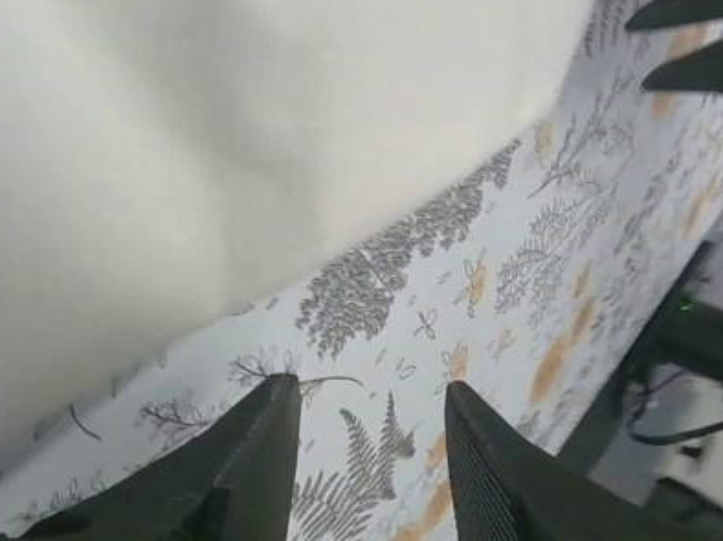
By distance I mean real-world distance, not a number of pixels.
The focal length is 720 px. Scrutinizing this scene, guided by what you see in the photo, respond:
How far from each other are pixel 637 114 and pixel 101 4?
12.16 inches

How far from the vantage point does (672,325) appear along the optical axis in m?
0.611

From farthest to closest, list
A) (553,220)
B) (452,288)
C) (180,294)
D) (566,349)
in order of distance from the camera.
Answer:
(566,349), (553,220), (452,288), (180,294)

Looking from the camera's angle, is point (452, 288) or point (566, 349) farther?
point (566, 349)

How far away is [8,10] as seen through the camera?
0.106 m

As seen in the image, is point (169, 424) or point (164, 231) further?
point (169, 424)

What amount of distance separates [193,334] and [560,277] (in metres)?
0.239

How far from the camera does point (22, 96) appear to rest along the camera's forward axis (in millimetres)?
110

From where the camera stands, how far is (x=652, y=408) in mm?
677

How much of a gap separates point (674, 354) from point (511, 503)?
1.944 ft

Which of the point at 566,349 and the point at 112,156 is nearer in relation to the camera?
the point at 112,156

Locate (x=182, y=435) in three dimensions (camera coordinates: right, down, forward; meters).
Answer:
(-0.042, 0.039, 0.169)

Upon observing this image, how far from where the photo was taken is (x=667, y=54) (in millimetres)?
369

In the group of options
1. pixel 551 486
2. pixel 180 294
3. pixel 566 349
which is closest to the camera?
pixel 551 486

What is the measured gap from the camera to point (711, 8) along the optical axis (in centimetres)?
24.1

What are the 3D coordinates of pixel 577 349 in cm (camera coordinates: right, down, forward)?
(13.0, 4.8, 42.8)

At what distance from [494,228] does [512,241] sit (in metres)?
0.023

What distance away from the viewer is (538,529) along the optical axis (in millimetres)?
71

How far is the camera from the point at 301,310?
191 millimetres

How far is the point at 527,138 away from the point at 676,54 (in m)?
0.166

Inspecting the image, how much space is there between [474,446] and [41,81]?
0.086 m

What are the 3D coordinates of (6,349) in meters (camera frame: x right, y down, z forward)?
(-0.060, 0.013, 0.121)

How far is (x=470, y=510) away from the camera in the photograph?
103 mm
